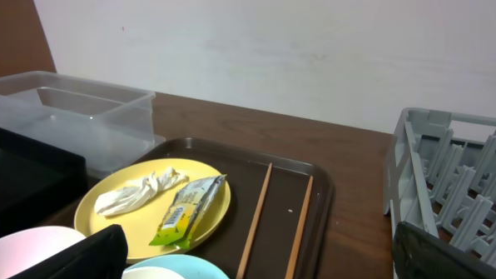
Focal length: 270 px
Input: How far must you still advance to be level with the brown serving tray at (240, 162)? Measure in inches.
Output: That'd be 12.9 in.
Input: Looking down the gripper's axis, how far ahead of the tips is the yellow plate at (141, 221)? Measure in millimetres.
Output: 190 mm along the approach axis.
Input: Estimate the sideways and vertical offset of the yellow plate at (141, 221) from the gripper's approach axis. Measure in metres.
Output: The gripper should go 0.139 m left and 0.146 m down.
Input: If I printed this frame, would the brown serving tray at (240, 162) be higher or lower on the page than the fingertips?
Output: The brown serving tray at (240, 162) is higher in the frame.
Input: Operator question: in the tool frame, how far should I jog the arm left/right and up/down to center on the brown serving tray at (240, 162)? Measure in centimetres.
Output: Move 2.4 cm left and 13.7 cm down.
